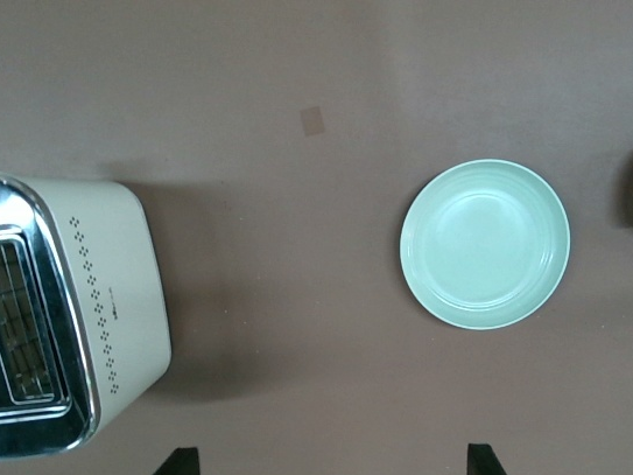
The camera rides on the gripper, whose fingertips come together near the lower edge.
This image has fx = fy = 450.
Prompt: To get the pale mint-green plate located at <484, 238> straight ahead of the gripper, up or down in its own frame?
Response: up

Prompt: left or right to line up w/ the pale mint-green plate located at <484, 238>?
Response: right

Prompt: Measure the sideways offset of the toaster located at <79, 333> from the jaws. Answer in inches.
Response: 9 inches left

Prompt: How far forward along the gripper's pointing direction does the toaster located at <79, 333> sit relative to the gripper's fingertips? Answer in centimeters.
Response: approximately 22 centimeters

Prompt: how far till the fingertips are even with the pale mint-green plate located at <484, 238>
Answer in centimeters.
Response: approximately 39 centimeters

